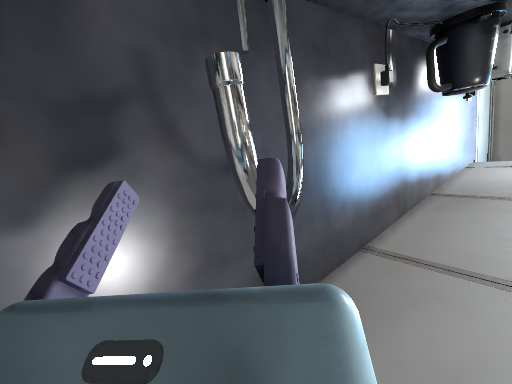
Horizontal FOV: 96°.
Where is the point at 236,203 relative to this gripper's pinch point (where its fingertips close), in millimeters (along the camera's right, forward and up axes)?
(-35, 285, -31)

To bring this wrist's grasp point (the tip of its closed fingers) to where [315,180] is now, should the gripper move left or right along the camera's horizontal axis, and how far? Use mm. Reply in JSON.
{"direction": "right", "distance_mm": 135}

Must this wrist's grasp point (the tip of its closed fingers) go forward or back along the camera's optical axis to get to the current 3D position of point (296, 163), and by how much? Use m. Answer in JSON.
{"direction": "forward", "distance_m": 0.206}

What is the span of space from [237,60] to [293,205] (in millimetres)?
166

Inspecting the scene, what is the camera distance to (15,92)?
0.233m

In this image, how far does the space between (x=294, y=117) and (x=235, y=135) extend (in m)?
0.192

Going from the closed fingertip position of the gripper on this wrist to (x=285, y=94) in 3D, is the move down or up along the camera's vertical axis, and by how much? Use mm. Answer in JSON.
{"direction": "up", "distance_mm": 124}

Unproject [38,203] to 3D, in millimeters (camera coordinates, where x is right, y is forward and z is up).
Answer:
(-233, 248, -12)

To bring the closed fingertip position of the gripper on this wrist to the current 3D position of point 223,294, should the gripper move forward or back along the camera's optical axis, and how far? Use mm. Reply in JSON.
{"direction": "back", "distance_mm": 60}

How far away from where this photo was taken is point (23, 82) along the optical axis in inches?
9.28

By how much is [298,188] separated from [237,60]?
0.607ft

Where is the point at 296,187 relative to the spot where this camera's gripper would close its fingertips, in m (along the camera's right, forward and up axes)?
(0.051, 0.185, -0.005)

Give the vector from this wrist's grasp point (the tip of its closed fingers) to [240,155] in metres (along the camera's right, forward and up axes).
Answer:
(-0.012, 0.045, 0.015)

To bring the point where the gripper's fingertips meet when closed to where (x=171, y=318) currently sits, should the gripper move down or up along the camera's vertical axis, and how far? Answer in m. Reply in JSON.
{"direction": "down", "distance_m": 0.041}

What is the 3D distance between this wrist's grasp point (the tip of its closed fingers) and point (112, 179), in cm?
24.8

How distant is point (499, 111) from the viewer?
1.853 m

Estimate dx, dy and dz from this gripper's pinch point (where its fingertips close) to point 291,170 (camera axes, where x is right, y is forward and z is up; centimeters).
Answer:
(4.8, 20.4, 1.9)

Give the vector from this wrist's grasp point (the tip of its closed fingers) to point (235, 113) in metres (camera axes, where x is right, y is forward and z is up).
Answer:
(-0.015, 0.037, 0.042)

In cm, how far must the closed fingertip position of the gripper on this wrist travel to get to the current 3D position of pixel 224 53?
8.5

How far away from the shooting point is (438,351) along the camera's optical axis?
1.166 feet
